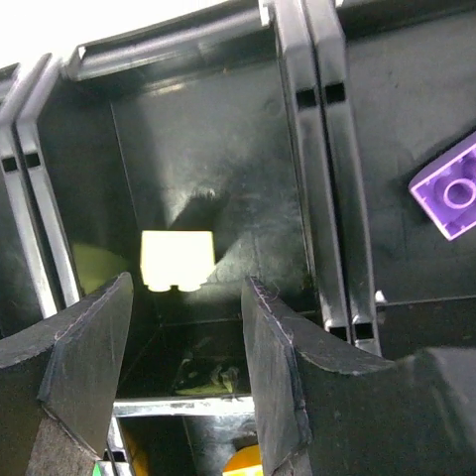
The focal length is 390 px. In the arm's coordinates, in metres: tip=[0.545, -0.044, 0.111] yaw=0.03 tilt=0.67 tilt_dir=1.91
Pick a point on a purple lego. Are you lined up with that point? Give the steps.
Purple lego: pixel (461, 188)
Going straight down, the gripper lands at: (225, 234)
Error right in the picture ≈ 0.113 m
Error up in the picture ≈ 0.033 m
Picture right, in the arm's axes = (cos(yaw), sin(yaw)) = (cos(0.03), sin(0.03)) = (1.000, 0.030)
Picture up, in the arm's axes = (-sin(yaw), cos(yaw)) = (-0.030, 1.000)
Move = error right · picture right + error up · picture up = 0.113 · (1.000, 0.030) + 0.033 · (-0.030, 1.000) = (0.112, 0.036) m
New position = tip + move = (0.545, -0.044) + (0.112, 0.036) = (0.657, -0.008) m
Length of the move = √(0.112² + 0.036²) = 0.118 m
Lined up (within 0.02 m)? 0.118 ≥ 0.02, so no
